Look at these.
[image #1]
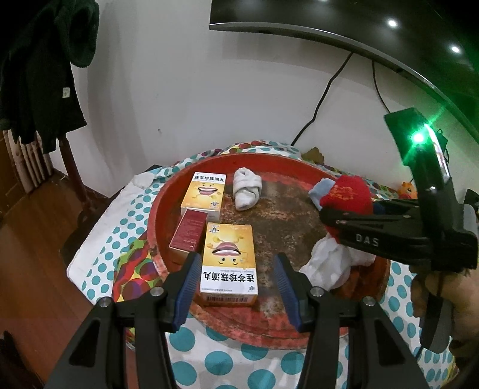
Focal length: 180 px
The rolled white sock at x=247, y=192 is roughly 4.2 cm across.
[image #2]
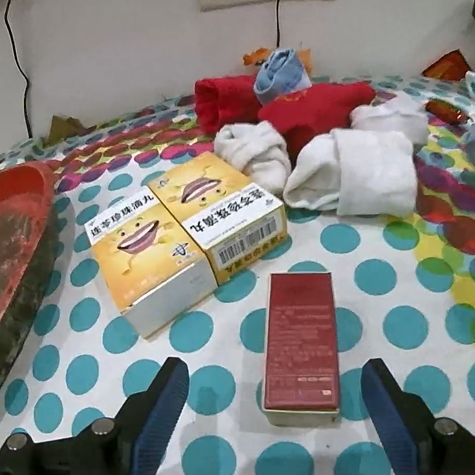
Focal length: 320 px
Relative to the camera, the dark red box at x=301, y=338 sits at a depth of 12.1 cm.
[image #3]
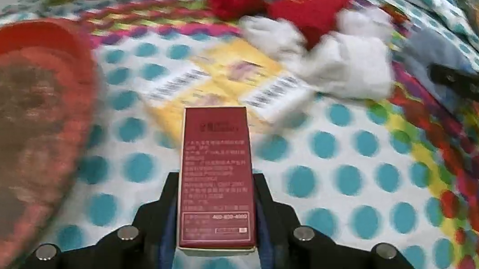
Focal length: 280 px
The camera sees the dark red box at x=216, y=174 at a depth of 10.3 cm.
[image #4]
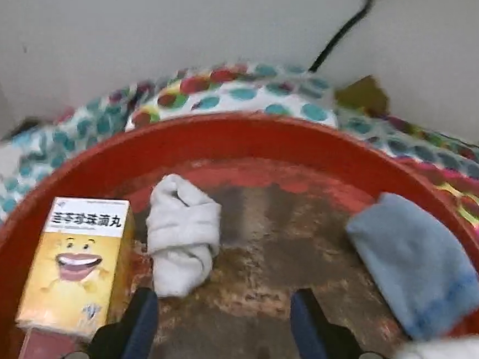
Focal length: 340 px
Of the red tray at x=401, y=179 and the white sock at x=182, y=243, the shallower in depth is the white sock.
